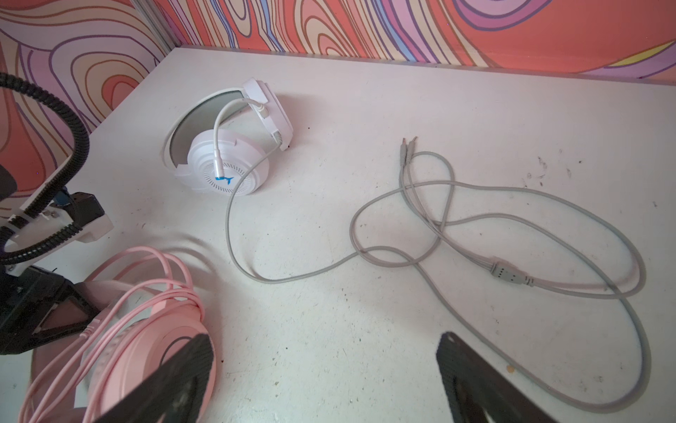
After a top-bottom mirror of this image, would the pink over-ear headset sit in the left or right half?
Left
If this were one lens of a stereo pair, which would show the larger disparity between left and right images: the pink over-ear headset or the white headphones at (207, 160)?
The pink over-ear headset
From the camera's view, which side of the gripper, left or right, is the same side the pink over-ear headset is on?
Left
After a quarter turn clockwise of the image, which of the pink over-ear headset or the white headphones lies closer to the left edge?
The pink over-ear headset
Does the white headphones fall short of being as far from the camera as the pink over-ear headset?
No
